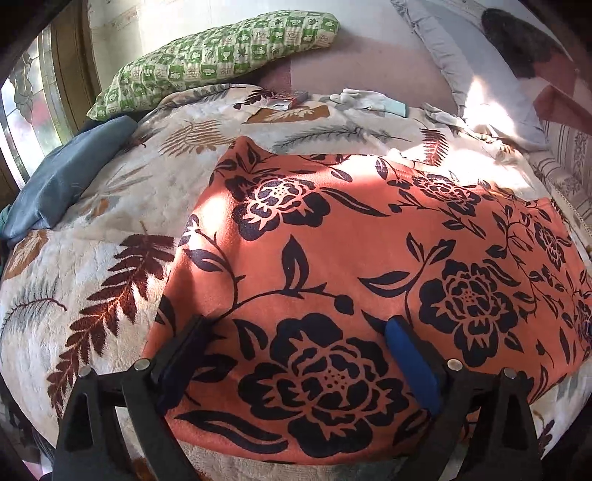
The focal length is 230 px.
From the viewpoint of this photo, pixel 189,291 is 0.112 m away.
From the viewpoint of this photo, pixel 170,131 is 0.337 m away.
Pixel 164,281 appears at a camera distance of 0.142 m.
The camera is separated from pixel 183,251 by 0.123 m.
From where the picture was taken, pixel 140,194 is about 0.214 m away.
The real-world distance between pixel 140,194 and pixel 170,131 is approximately 0.213 m.
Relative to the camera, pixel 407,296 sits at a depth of 0.113 m.
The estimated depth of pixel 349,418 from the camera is 0.078 m.
